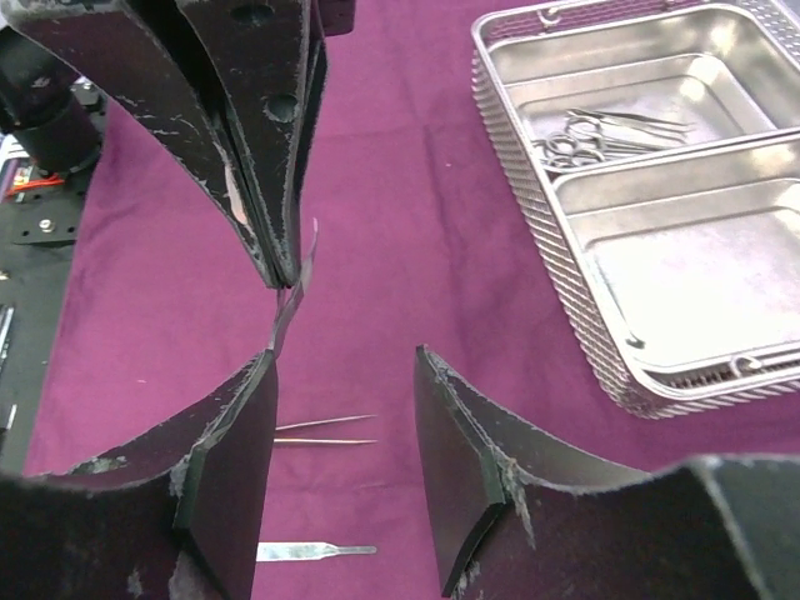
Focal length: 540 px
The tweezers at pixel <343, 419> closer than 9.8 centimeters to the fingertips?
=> no
